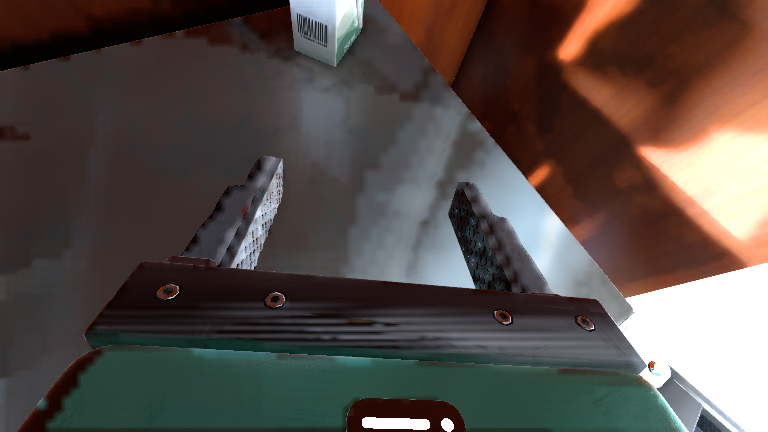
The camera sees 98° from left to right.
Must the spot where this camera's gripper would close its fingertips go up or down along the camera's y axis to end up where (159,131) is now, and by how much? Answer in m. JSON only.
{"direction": "up", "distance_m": 0.045}

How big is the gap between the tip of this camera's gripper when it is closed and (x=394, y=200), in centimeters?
7.5

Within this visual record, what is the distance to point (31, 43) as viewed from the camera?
269 millimetres

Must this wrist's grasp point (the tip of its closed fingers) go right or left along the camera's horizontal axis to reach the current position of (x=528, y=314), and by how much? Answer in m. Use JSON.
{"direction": "right", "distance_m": 0.040}

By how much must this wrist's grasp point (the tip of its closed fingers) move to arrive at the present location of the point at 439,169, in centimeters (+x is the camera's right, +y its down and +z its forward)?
(4.8, -2.1, 9.1)

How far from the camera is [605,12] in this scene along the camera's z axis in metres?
0.393

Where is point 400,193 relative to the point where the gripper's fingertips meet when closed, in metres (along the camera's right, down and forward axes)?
(0.018, -0.002, 0.077)

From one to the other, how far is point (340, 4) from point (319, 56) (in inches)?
1.94

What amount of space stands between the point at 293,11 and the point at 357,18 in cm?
5.6

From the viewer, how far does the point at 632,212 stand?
1.535ft

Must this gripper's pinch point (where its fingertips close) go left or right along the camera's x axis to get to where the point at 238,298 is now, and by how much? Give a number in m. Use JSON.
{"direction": "left", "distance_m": 0.023}

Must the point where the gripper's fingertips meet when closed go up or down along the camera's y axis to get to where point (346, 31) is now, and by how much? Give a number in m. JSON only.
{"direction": "up", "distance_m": 0.134}

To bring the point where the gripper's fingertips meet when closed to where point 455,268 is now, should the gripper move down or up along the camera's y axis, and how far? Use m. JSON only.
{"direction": "down", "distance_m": 0.049}

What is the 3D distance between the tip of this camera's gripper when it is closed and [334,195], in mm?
74

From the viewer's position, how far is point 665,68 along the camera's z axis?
368mm

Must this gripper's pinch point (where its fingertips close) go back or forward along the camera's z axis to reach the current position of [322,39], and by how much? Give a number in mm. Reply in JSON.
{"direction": "forward", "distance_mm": 99}

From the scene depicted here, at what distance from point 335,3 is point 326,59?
0.050 m

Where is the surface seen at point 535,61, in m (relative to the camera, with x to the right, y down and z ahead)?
(0.223, -0.227, 0.496)

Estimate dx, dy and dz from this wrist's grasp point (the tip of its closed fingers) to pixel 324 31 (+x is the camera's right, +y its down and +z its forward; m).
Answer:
(-0.039, -0.126, 0.092)

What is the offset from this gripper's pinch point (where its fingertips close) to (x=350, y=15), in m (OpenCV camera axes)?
(-0.020, -0.143, 0.100)
